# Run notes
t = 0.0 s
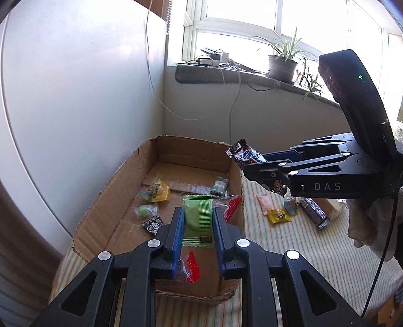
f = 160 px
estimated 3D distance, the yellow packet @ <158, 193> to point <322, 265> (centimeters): 29.1
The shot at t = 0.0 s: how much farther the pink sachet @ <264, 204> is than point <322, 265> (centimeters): 10.3
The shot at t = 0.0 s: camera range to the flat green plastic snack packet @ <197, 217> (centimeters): 11.9
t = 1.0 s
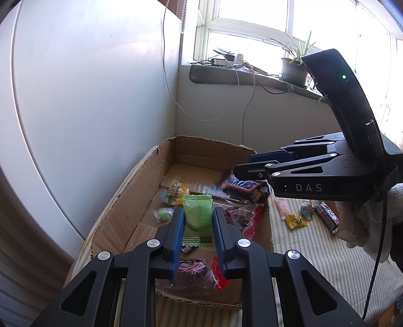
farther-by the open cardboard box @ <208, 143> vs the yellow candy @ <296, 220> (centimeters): 7.9
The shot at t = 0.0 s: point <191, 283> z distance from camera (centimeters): 15.1
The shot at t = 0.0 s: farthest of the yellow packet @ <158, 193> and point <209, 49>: point <209, 49>
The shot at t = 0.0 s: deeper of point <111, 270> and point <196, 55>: point <196, 55>
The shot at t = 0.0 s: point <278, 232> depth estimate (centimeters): 22.3
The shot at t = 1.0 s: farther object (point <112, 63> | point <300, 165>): point <112, 63>
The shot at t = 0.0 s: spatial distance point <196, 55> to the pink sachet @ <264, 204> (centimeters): 128.9
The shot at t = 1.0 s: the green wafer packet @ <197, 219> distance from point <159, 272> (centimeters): 5.8
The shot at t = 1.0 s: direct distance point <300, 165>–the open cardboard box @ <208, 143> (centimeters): 20.8
